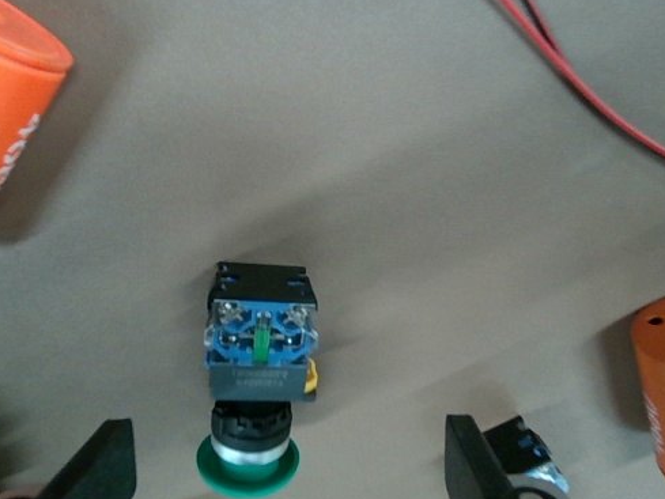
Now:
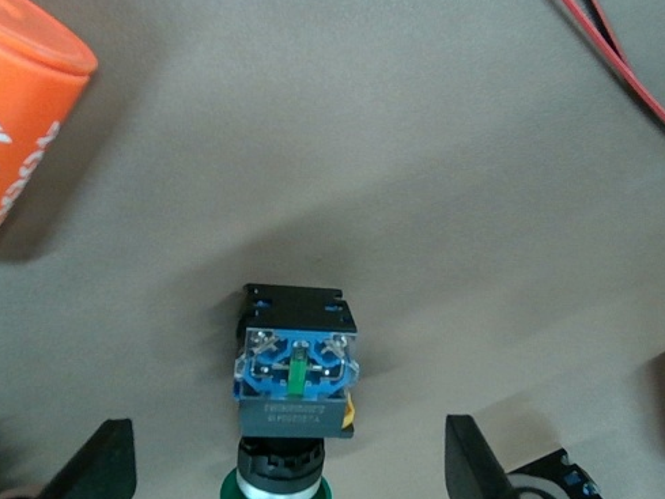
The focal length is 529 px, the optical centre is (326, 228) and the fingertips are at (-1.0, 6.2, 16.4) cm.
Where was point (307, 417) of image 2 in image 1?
[272, 381]
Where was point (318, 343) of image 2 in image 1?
[280, 313]
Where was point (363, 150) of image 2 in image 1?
[322, 138]
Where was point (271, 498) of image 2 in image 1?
[242, 457]
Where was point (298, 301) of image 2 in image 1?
[263, 276]
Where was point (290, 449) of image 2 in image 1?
[258, 411]
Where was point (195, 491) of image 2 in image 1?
[174, 455]
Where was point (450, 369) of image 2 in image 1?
[411, 340]
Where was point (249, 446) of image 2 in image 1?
[220, 409]
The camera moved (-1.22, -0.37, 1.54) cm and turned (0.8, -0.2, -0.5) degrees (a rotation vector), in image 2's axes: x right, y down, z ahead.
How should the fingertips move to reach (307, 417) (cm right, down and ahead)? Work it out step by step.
In image 1: (272, 381)
Lens distortion: small
With the camera's turn undone = (272, 381) rotated by (-0.8, 0.2, 0.5) degrees = (272, 389)
Parallax in x = 272 − 307 = -35 px
Pixels from centre = 272 − 326 = -54 px
Depth = (focal length × move right − pixels from centre × move ahead) / parallax = (529 × (-1.22) − (-54) × 1.54) / (-35) = (-645.38 − (-83.16)) / (-35) = -562.22 / (-35) = 16.1 cm
Right of the camera = (x − centre x) × depth / focal length = (307 − 326) × 16.1 / 529 = -0.6 cm
Down from the camera = (y − centre y) × depth / focal length = (417 − 228) × 16.1 / 529 = 5.8 cm
From the fingertips = (right, down, depth) − fingertips = (-0.6, 5.8, 16.1) − (-1.0, 6.2, 16.4) = (0.4, -0.4, -0.3) cm
Between the fingers? yes
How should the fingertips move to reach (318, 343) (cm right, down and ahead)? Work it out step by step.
In image 1: (280, 313)
Lens distortion: small
With the camera's turn undone = (280, 313) rotated by (-0.8, 0.2, 0.5) degrees = (281, 320)
Parallax in x = 281 − 318 = -37 px
Pixels from centre = 281 − 326 = -45 px
Depth = (focal length × move right − pixels from centre × move ahead) / parallax = (529 × (-1.22) − (-45) × 1.54) / (-37) = (-645.38 − (-69.3)) / (-37) = -576.08 / (-37) = 15.6 cm
Right of the camera = (x − centre x) × depth / focal length = (318 − 326) × 15.6 / 529 = -0.2 cm
Down from the camera = (y − centre y) × depth / focal length = (343 − 228) × 15.6 / 529 = 3.4 cm
From the fingertips = (right, down, depth) − fingertips = (-0.2, 3.4, 15.6) − (-1.0, 6.2, 16.4) = (0.8, -2.8, -0.8) cm
Between the fingers? no
